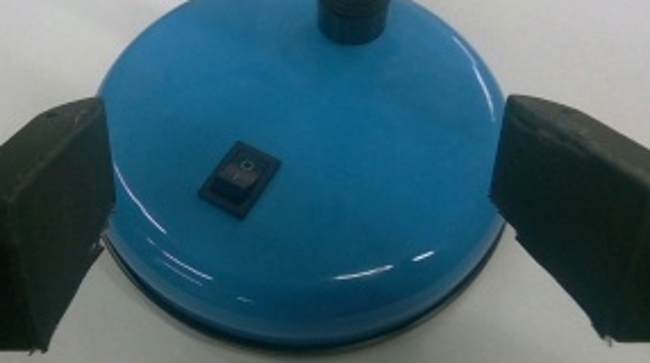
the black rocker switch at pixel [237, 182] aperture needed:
1.4 cm
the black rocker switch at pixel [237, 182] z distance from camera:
13.9 cm
